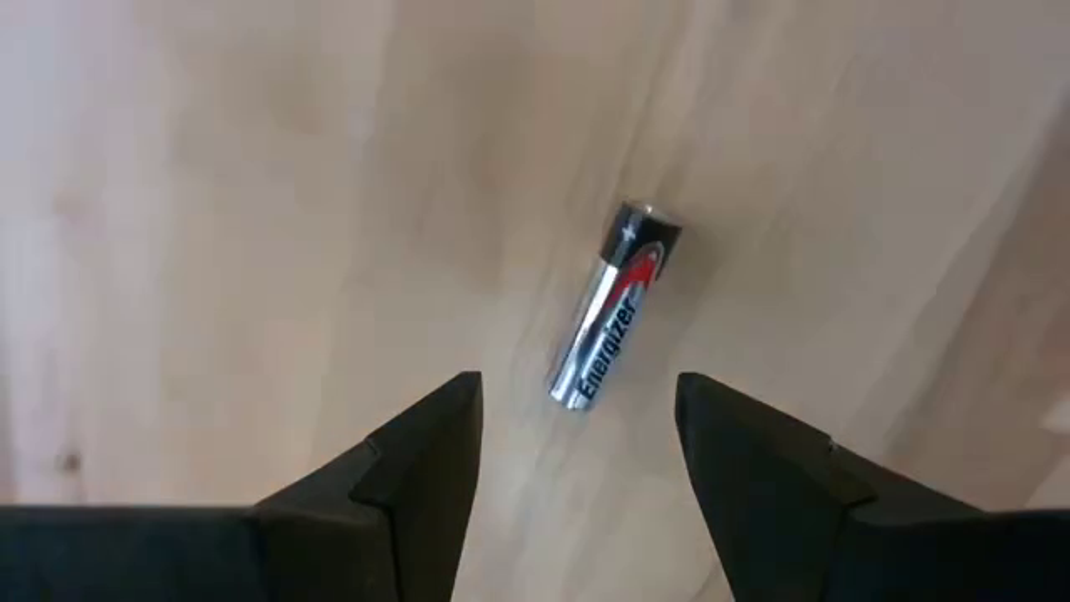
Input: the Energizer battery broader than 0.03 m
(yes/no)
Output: no
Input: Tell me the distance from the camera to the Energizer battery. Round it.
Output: Somewhere near 0.12 m.
